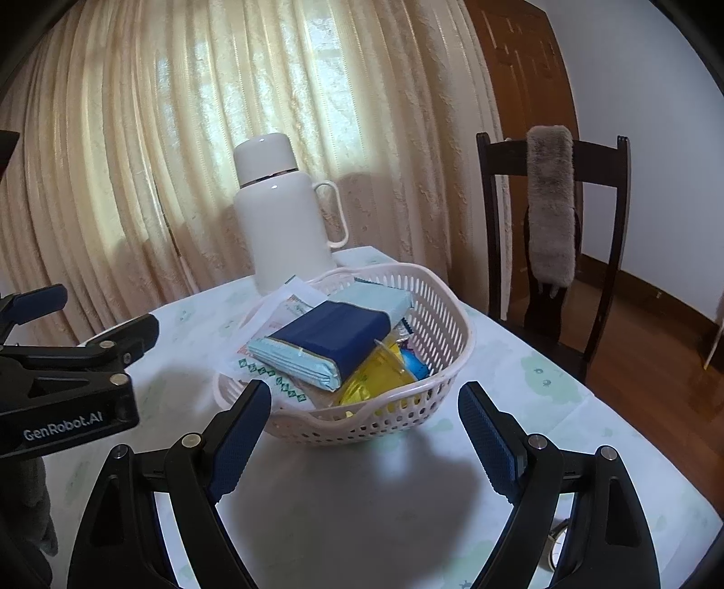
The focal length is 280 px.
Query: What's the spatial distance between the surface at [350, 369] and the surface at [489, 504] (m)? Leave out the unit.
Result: 0.115
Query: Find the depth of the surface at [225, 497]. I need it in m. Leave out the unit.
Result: 0.144
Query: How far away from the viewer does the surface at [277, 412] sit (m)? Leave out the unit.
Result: 0.120
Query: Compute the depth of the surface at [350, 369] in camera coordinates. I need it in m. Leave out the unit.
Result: 0.145
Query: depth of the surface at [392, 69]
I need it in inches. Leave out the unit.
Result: 28.9
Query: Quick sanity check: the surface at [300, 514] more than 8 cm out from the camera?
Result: Yes
